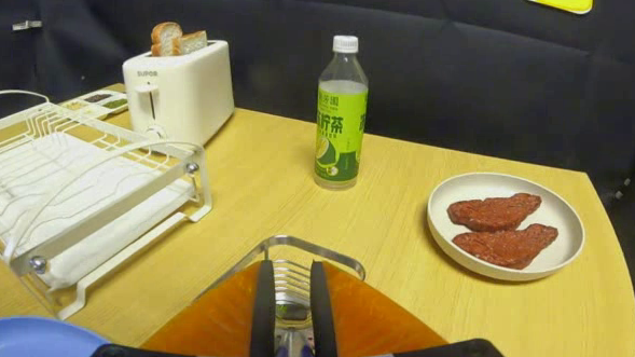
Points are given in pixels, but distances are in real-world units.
> From point (441, 90), how far is point (467, 264)? Use a full sentence.
A straight line from point (441, 90) to point (467, 264) would be 428 mm long.
> which one is more distant point (466, 23) or point (467, 264)
Use a full sentence.
Given point (466, 23) and point (467, 264), the farther one from the lens is point (466, 23).
> Determine whether point (548, 196) or point (441, 90) is closer to the camera. Use a full sentence.
In the depth comparison of point (548, 196) and point (441, 90), the closer one is point (548, 196).
> which one closer to camera, point (159, 225) or point (315, 113)? Use a full sentence.
Between point (159, 225) and point (315, 113), the lens is nearest to point (159, 225).
> Give me the range from the camera to point (557, 8). Use a full sentence.
Seen from the camera, point (557, 8) lies at a depth of 459 mm.
> What distance separates point (548, 196) from point (557, 8)? Use a full sentence.
In the real scene, point (548, 196) and point (557, 8) are separated by 403 mm, point to point.
> Let me check the distance from point (159, 225) to point (466, 23). Use a full sentence.
The 3D distance between point (159, 225) and point (466, 23) comes to 602 mm.
